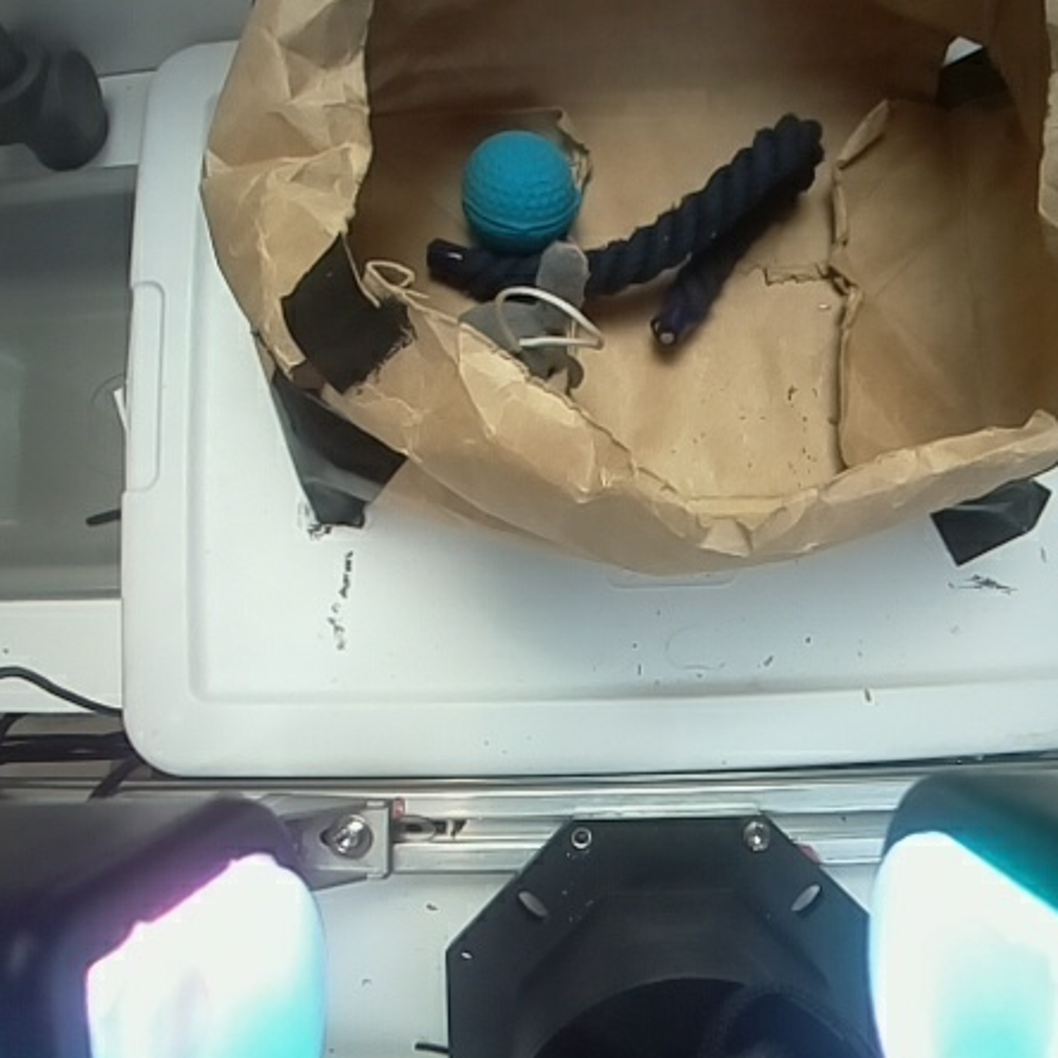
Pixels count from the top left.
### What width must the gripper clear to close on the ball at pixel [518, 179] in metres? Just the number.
0.041

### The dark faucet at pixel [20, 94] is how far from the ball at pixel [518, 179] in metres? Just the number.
0.207

